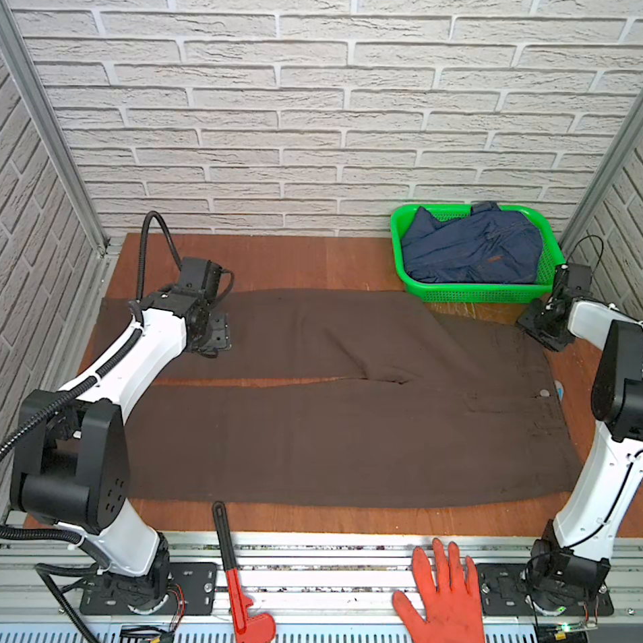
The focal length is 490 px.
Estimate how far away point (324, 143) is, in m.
1.07
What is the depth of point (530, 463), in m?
0.87
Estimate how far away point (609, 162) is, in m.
1.08
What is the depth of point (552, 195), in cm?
118.8
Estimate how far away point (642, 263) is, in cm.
100.8
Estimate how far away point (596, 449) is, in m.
0.62
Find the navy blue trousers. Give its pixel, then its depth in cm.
(490, 245), 114.7 cm
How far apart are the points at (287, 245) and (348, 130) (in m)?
0.33
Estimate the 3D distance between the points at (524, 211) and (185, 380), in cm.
88.4
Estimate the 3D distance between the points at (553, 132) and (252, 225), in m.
0.72
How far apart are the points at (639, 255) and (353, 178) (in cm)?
62.8
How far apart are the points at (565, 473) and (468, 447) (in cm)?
16.7
